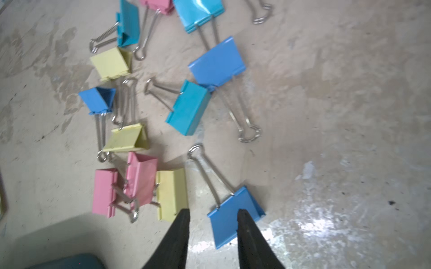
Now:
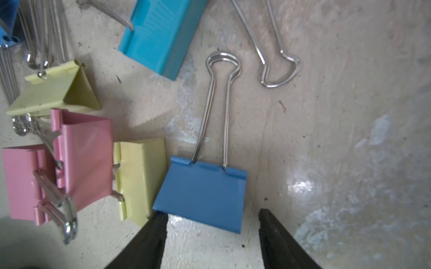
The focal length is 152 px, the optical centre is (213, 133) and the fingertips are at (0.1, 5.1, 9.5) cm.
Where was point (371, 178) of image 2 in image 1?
[306, 200]
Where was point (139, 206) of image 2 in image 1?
[168, 209]
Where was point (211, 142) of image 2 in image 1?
[211, 172]
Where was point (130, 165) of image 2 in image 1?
[165, 183]
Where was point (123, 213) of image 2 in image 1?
[159, 215]
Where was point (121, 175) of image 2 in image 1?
[159, 190]
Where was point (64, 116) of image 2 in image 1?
[137, 156]
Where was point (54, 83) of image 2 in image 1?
[127, 134]
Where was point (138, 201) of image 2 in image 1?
[168, 206]
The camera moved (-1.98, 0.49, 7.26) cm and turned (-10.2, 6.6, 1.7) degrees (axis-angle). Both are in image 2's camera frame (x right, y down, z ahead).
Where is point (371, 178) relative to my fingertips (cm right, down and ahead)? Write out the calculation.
Match in image 1: (306, 200)
Lens distortion: small
Without the rotation = (306, 200) rotated by (10.2, -6.6, -1.7) degrees = (280, 165)
Disparity in x = 280 - 371 = -91 px
Pixels from centre = 280 - 213 = 67 px
Depth = (focal length × move right - pixels from centre × move ahead) / disparity = (152 × (-1.98) - 67 × 7.26) / (-91) = (-300.96 - 486.42) / (-91) = -787.38 / (-91) = 8.7 cm
Right of the camera ≈ 9.2 cm
Down from the camera ≈ 2.4 cm
From the fingertips = (right, down, depth) - fingertips = (9.2, 2.4, 8.7) - (0.1, 5.1, 9.5) = (9.1, -2.7, -0.8) cm
Would closing now pinch that exact spot? no
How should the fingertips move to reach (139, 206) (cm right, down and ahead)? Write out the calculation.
Match in image 1: (168, 209)
Lens distortion: small, but non-square pixels can throw off triangulation
Estimated depth ≈ 9.6 cm
Right of the camera ≈ -4.7 cm
Down from the camera ≈ 4.3 cm
From the fingertips = (right, down, depth) - fingertips = (-4.7, 4.3, 9.6) - (0.1, 5.1, 9.5) = (-4.8, -0.8, 0.1) cm
Would closing now pinch that exact spot? maybe
